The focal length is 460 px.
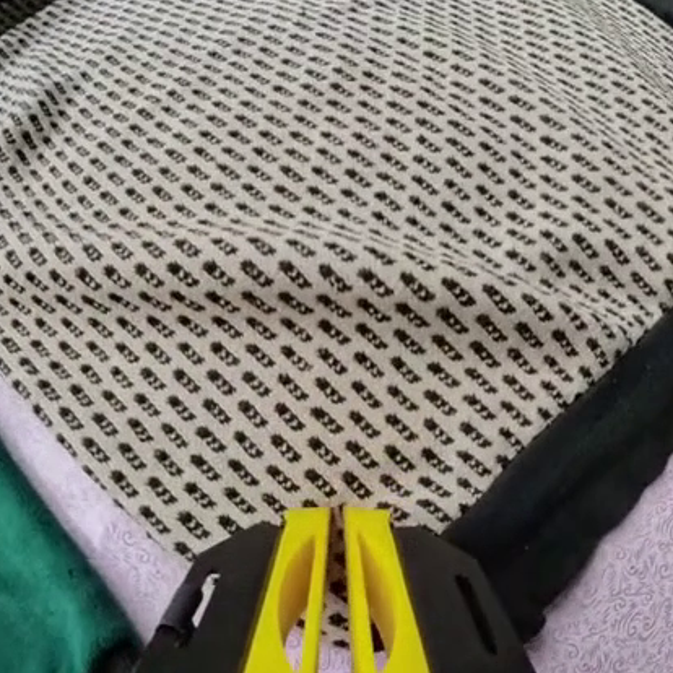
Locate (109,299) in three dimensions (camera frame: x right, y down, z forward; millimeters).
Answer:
(-77, -17, 152)

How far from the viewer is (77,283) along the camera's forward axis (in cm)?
15.3

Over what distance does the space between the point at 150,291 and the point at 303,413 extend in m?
0.067

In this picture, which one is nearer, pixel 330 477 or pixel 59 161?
pixel 330 477

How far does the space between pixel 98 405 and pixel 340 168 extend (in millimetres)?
116

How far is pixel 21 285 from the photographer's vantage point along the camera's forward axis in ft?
0.512

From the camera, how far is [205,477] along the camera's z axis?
0.433ft

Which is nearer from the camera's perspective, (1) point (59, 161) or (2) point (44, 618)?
(2) point (44, 618)

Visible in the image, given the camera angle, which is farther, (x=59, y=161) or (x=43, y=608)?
(x=59, y=161)

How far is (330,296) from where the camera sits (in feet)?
0.477

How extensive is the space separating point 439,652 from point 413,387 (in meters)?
0.083

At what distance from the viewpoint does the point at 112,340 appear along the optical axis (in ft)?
0.485

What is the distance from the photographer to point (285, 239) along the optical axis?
15.1cm

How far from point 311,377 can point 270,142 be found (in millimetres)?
94

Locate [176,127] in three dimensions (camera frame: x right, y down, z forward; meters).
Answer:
(-0.061, -0.088, 0.179)

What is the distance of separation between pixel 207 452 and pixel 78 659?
8.8 centimetres

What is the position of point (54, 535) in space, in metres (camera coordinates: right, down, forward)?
(-0.101, 0.062, 0.134)

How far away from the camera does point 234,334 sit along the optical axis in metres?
0.148

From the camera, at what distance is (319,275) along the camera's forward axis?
0.145m

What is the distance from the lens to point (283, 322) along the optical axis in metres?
0.147

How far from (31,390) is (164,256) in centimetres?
6.6
